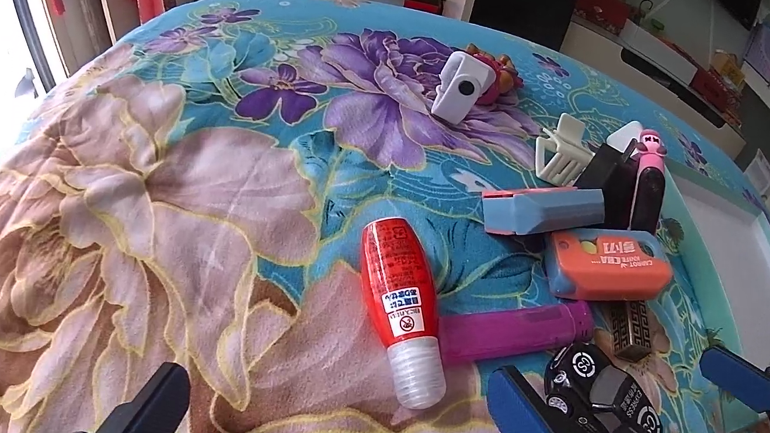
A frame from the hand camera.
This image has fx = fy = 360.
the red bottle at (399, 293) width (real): 2.5 centimeters.
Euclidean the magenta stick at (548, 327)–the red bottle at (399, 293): 7.1 centimeters.
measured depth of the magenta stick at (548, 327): 13.5 centimeters.
